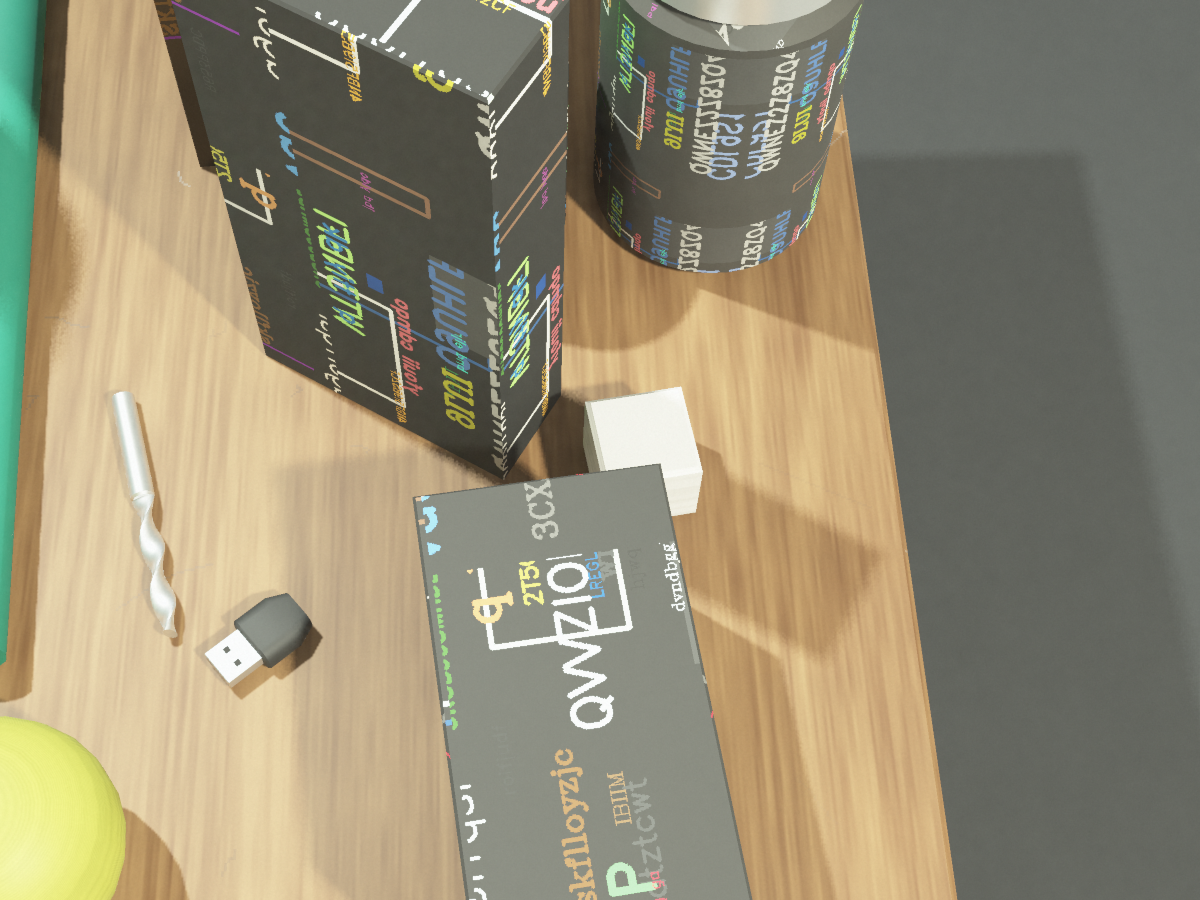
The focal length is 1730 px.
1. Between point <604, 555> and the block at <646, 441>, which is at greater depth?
block at <646, 441>
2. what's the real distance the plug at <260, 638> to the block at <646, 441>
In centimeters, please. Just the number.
12.6
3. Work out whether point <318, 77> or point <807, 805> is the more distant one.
point <807, 805>
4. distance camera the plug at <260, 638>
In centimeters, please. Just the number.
50.0
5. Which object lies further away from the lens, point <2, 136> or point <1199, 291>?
point <1199, 291>
